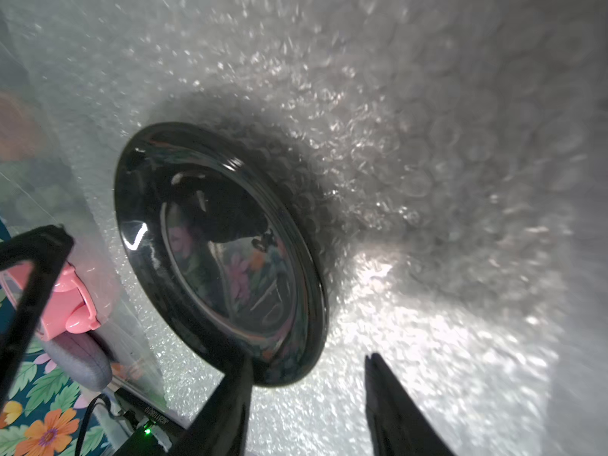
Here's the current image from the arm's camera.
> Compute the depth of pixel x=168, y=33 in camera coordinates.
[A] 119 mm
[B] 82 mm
A
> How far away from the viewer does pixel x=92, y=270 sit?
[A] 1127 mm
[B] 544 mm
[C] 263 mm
C
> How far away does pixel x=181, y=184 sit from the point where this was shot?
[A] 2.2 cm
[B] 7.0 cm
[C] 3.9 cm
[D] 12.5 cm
D
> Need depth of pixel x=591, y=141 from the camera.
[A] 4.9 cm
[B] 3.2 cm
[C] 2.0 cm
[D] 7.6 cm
D
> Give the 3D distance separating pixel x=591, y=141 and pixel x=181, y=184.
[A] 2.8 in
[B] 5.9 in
B
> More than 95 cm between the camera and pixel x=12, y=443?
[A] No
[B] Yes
A
